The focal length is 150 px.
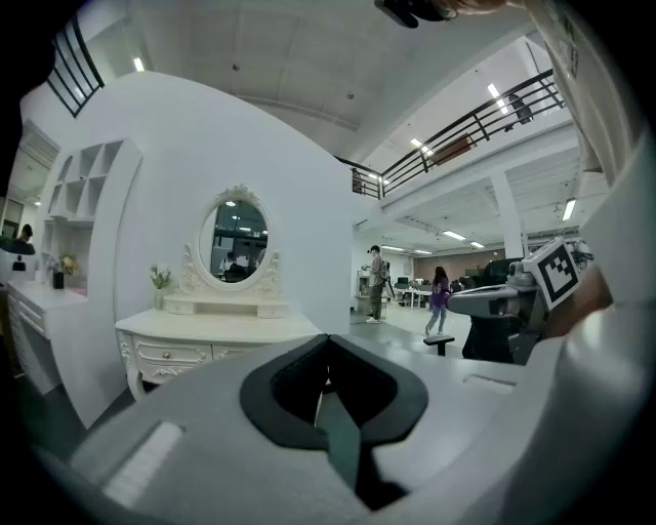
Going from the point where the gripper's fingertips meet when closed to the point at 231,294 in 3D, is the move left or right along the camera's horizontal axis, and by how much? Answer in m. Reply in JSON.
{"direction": "left", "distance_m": 0.646}

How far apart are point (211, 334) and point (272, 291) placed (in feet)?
1.62

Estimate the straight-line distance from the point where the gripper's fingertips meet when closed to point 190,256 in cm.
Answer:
113.1

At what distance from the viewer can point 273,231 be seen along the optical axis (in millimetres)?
1040

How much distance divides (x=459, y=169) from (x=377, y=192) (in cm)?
222.0

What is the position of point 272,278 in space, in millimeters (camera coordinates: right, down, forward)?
(-389, 124, 1021)

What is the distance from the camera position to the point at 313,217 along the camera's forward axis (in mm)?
1218

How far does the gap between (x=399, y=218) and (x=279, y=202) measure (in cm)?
374.9

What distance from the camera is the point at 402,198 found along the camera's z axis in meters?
3.29

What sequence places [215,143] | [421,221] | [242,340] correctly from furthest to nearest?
[421,221] → [215,143] → [242,340]

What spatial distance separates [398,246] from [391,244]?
10.88 inches

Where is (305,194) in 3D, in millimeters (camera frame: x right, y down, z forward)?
(-189, -543, 1206)

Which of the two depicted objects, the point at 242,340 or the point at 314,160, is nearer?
the point at 242,340

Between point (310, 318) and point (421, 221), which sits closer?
point (310, 318)

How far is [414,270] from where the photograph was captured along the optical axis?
5069 mm

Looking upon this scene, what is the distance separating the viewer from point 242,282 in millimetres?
935

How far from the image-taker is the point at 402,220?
3.99 m

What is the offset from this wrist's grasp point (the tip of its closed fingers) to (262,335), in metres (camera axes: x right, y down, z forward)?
(-0.312, 0.294, 0.530)

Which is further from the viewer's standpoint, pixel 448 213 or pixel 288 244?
pixel 448 213

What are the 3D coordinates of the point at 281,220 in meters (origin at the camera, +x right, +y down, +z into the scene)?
(-0.353, -0.293, 1.103)

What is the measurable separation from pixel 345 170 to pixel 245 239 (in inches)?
44.93

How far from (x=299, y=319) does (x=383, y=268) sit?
9.779 feet

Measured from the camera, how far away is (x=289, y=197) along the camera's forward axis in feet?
3.75

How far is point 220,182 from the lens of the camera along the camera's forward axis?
93.0 cm

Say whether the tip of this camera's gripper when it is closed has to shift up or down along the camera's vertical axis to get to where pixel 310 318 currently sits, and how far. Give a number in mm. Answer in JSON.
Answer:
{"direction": "down", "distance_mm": 393}

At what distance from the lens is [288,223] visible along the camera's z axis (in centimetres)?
112.5

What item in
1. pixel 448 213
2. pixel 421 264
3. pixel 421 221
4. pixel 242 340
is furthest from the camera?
pixel 421 264
